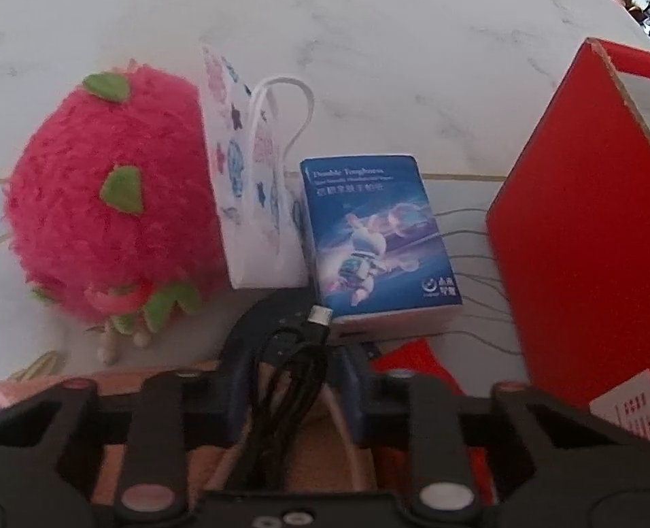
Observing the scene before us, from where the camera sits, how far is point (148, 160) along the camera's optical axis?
141 millimetres

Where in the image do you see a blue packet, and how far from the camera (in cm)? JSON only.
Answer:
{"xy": [379, 239], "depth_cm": 18.8}

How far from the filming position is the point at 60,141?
141 millimetres

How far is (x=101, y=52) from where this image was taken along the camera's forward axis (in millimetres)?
272

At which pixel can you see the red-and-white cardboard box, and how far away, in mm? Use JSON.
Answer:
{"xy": [617, 260], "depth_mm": 133}

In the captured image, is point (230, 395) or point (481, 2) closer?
point (230, 395)

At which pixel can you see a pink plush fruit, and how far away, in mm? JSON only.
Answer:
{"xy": [107, 205], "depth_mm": 137}

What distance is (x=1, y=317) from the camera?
0.182 meters

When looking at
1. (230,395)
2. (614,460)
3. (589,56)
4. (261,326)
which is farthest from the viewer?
(261,326)

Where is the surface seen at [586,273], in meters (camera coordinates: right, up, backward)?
(0.086, -0.004, -0.150)

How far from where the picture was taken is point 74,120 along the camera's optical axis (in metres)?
0.143

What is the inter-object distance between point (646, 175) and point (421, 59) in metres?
0.208

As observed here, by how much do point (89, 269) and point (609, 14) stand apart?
0.475 metres

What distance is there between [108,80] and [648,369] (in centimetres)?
18.6

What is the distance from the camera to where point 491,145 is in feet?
0.857

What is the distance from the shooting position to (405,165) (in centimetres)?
21.0

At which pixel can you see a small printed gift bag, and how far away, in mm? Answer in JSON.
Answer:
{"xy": [253, 192], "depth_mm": 151}

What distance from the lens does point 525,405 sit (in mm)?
86

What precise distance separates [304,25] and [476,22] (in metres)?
0.130

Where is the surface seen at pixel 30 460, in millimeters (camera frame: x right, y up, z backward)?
(-43, -30, -62)

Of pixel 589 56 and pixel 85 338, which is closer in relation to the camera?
pixel 589 56

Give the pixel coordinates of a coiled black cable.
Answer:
(294, 362)
